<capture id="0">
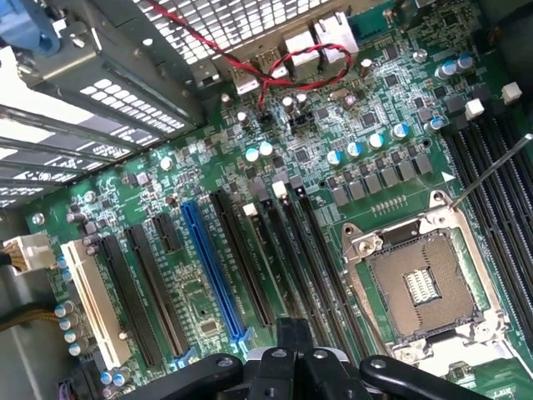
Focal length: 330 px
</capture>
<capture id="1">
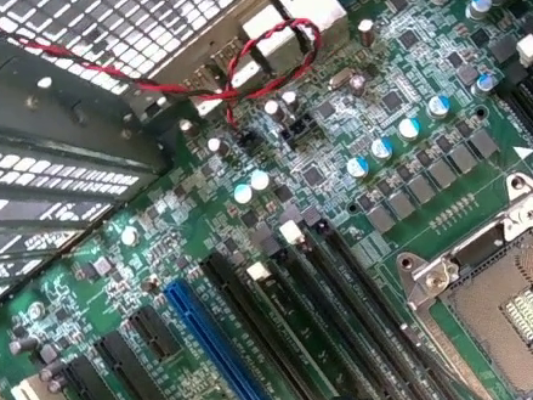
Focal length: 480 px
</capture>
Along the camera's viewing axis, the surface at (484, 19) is 19.6cm out.
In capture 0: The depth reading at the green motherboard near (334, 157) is 19.5cm.
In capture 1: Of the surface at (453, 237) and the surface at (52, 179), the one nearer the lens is the surface at (52, 179).
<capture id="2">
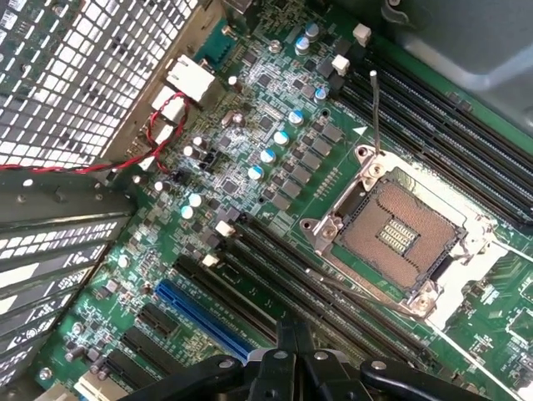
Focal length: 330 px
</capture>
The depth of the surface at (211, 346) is 21.6cm.
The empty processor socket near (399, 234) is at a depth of 19.9cm.
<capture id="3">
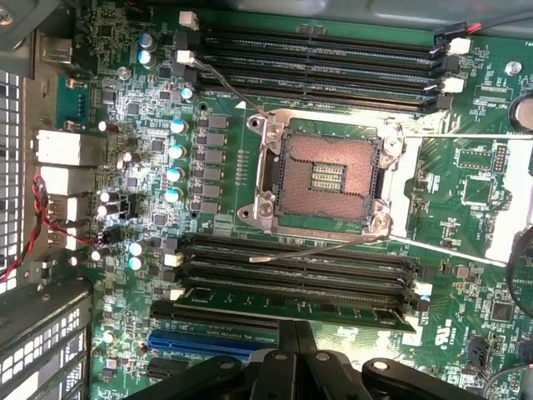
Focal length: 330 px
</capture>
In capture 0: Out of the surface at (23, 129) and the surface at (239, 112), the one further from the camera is the surface at (239, 112).
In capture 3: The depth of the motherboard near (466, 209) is 20.0cm.
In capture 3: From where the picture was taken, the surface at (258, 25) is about 19.2cm away.
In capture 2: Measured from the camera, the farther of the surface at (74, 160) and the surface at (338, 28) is the surface at (338, 28).
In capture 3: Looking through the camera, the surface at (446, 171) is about 19.8cm away.
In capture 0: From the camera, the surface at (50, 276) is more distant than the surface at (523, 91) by 4.0cm.
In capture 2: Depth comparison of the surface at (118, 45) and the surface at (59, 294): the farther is the surface at (59, 294).
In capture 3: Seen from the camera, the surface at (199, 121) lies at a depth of 20.0cm.
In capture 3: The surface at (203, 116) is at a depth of 20.0cm.
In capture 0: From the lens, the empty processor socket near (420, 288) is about 19.9cm away.
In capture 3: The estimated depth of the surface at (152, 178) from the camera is 20.6cm.
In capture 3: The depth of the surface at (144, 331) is 21.8cm.
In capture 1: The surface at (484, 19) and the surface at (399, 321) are 13.2cm apart.
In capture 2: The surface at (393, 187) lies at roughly 19.8cm from the camera.
